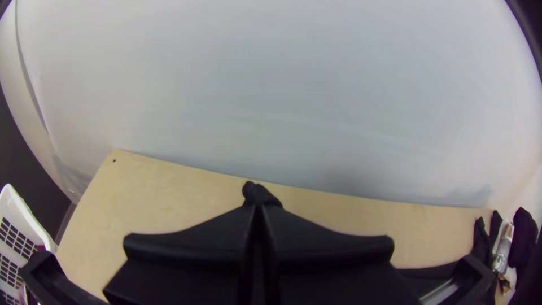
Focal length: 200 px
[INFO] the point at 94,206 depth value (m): 0.218
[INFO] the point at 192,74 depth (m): 0.201
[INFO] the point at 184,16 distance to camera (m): 0.151
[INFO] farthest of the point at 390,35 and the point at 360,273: point at 390,35
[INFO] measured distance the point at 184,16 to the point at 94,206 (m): 0.294
